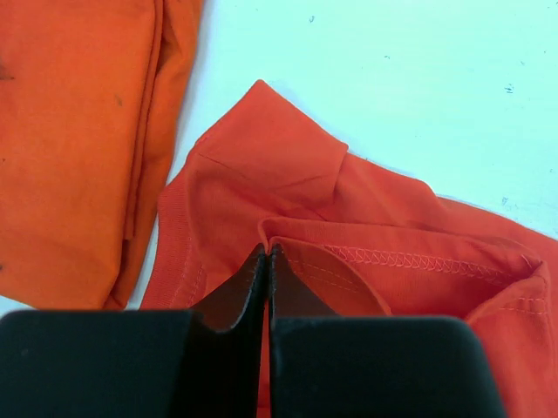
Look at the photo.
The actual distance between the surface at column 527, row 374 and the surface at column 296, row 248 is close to 10.8 centimeters.
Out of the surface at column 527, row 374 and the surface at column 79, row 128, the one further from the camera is the surface at column 79, row 128.
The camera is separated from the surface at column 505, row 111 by 16.5 centimeters.
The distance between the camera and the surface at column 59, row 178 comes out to 16.7 centimeters.
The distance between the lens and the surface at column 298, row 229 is 15.4 centimeters.
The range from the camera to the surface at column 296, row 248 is 15.3 centimeters.
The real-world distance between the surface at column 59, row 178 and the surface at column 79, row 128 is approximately 2.7 centimeters.
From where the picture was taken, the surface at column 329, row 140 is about 15.7 centimeters away.
